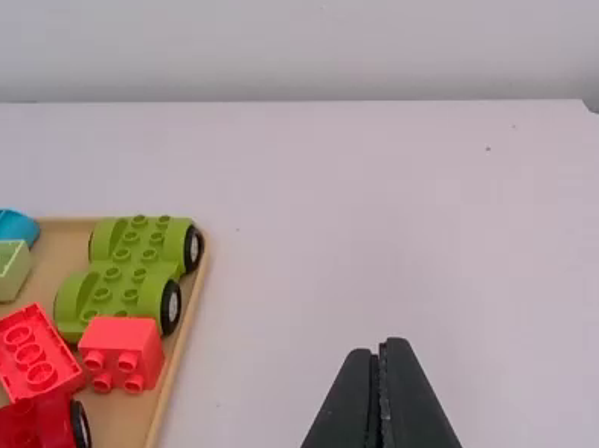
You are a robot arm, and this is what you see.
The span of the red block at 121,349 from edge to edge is 3.7 cm.
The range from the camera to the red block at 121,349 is 28.4 cm.
